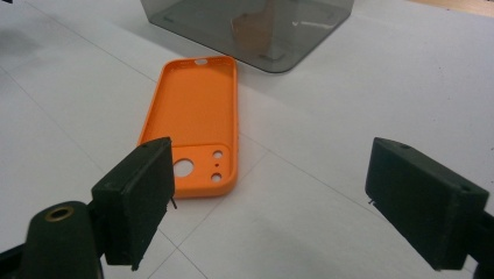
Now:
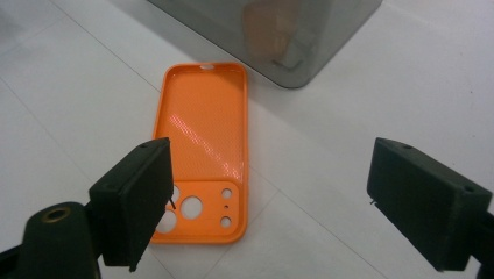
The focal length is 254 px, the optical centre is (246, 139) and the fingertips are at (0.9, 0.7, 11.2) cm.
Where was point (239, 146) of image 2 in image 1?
[229, 118]
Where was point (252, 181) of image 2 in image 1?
[242, 144]
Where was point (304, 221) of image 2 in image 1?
[295, 174]
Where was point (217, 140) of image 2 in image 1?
[209, 114]
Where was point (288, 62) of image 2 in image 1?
[273, 55]
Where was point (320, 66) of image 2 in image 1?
[302, 56]
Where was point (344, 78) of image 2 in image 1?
[324, 65]
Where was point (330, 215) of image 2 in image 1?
[320, 169]
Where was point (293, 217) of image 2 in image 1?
[283, 172]
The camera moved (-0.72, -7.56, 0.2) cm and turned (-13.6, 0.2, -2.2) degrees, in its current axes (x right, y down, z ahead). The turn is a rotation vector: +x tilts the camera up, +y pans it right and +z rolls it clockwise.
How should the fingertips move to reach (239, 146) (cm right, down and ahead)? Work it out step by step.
Match in image 1: (229, 118)
Lens distortion: small
Corrected for the turn = (229, 118) rotated by (13.6, -0.2, 2.2) degrees = (229, 54)
Parallax in y = 54 - 146 = -92 px
Pixels from centre = 54 - 139 = -85 px
Depth = (focal length * move down - pixels from centre * move ahead) / parallax = (254 * (-7.56) - (-85) * 0.2) / (-92) = (-1920.24 - (-17)) / (-92) = -1903.24 / (-92) = 20.7 cm
Right of the camera = (x - centre x) * depth / focal length = (239 - 246) * 20.7 / 254 = -0.6 cm
Down from the camera = (y - centre y) * depth / focal length = (146 - 139) * 20.7 / 254 = 0.6 cm
Offset = (right, down, depth) - fingertips = (-0.6, 0.6, 20.7) - (0.9, 0.7, 11.2) = (-1.5, -0.1, 9.5) cm
If I closed now, would that point be between the fingertips? no
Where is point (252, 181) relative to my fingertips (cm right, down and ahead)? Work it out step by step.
Match in image 1: (242, 144)
Lens distortion: small
Corrected for the turn = (242, 144) rotated by (13.6, -0.2, 2.2) degrees = (242, 83)
Parallax in y = 83 - 181 = -98 px
Pixels from centre = 83 - 139 = -56 px
Depth = (focal length * move down - pixels from centre * move ahead) / parallax = (254 * (-7.56) - (-56) * 0.2) / (-98) = (-1920.24 - (-11.2)) / (-98) = -1909.04 / (-98) = 19.5 cm
Right of the camera = (x - centre x) * depth / focal length = (252 - 246) * 19.5 / 254 = 0.5 cm
Down from the camera = (y - centre y) * depth / focal length = (181 - 139) * 19.5 / 254 = 3.2 cm
Offset = (right, down, depth) - fingertips = (0.5, 3.2, 19.5) - (0.9, 0.7, 11.2) = (-0.4, 2.5, 8.3) cm
If I closed now, would that point be between the fingertips? no
